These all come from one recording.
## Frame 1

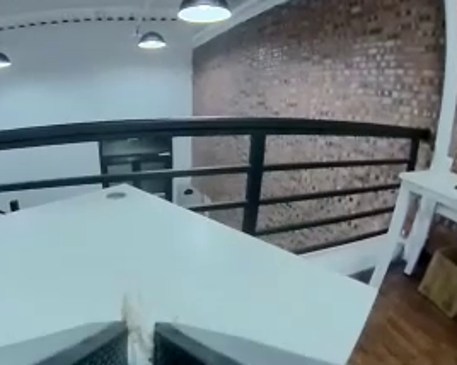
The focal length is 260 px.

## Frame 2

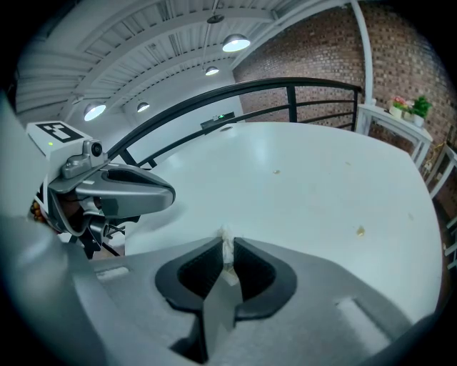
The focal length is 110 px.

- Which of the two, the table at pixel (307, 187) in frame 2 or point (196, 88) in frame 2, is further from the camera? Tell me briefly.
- It's point (196, 88) in frame 2.
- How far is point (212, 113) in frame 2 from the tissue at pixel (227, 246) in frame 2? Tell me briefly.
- ~6.09 m
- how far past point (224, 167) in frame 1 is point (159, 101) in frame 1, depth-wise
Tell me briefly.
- That's about 4.61 m.
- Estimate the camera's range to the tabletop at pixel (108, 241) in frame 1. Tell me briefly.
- Looks like 0.51 m.
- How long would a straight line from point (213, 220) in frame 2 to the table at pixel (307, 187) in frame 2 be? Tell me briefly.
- The distance is about 0.14 m.
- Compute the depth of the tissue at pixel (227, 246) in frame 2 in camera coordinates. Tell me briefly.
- Depth: 0.10 m.
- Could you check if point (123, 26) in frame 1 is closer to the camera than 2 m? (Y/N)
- N.
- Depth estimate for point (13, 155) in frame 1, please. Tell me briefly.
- About 4.14 m.
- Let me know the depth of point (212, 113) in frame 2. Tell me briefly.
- It's about 4.91 m away.
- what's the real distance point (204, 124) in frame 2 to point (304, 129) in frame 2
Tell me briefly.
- Approximately 5.81 m.
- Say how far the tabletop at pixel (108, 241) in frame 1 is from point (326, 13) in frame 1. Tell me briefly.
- They're about 3.18 m apart.
